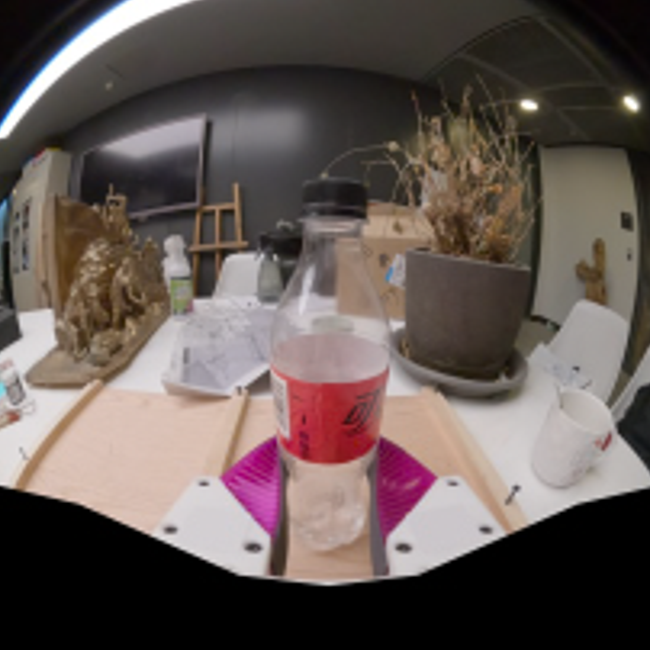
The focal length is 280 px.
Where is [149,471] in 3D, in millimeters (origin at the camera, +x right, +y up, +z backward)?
(-187, -154, -223)

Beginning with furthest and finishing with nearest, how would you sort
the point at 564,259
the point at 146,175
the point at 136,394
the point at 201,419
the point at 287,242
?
the point at 564,259, the point at 146,175, the point at 287,242, the point at 136,394, the point at 201,419

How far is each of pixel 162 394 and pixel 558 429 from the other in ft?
1.675

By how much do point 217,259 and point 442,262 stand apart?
7.505 ft

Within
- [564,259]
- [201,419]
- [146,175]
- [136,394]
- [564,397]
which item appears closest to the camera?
[564,397]

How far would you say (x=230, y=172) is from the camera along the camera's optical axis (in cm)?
206.9

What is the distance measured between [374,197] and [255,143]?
118.6cm

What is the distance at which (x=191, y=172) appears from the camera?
6.357 feet

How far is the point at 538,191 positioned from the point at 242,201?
3.760 meters

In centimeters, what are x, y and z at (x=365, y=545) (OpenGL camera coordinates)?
(3.1, -17.6, -17.0)

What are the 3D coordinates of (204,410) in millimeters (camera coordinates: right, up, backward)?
(-162, -113, -340)

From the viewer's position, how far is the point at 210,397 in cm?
36.7

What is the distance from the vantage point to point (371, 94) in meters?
1.973

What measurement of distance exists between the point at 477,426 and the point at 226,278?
4.135 feet

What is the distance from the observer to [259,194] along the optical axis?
217.6 centimetres

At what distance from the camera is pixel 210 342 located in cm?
52.1

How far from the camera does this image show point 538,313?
10.368ft

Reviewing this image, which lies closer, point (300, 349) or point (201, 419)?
point (300, 349)

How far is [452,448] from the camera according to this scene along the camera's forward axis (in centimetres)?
27.5

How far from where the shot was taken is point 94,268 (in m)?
0.457

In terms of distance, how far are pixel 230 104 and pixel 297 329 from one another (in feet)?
9.157

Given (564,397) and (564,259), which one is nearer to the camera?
(564,397)
